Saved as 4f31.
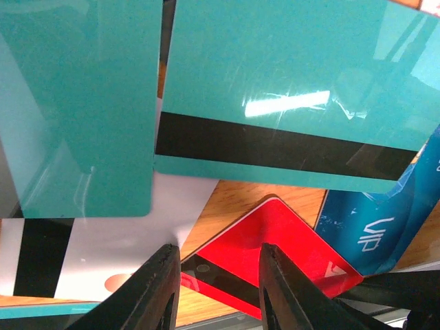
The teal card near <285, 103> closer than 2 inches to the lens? no
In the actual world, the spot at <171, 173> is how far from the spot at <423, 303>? 5.4 inches
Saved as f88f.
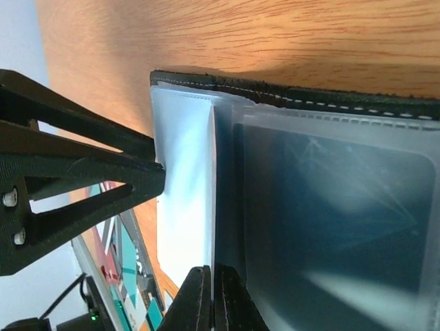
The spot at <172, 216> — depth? 6.0 inches
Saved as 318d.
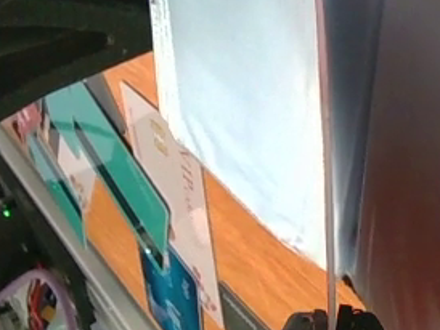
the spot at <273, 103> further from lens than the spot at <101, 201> no
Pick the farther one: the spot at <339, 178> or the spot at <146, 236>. the spot at <146, 236>
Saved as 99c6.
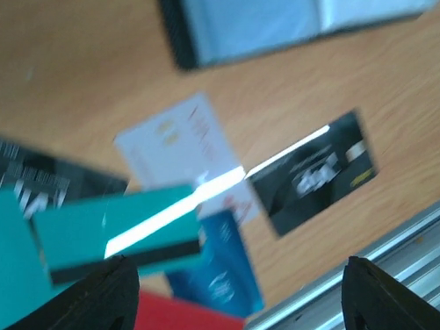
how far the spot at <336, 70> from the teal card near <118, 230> 6.3 inches
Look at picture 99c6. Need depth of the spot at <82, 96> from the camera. 6.8 inches
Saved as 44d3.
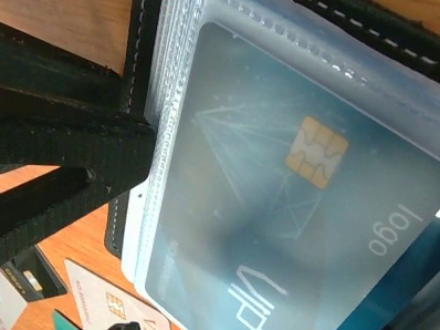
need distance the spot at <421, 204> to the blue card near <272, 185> 1.0 inches
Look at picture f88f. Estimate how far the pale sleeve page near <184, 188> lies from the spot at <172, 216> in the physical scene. 0.9 inches
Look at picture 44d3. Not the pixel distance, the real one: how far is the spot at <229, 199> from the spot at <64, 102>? 1.4 inches
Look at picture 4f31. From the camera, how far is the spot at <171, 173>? 3.0 inches
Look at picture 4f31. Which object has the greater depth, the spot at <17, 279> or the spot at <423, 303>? the spot at <423, 303>
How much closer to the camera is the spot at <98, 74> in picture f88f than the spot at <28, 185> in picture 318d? 9.0 inches
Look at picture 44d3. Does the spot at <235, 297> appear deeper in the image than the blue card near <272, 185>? yes
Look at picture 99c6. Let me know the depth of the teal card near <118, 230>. 7.8 inches
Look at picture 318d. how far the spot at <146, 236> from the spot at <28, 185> 9.2 inches
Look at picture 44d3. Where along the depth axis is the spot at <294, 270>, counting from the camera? 3.4 inches
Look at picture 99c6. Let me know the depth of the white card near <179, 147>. 7.6 inches
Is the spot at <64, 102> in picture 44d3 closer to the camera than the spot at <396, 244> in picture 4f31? yes
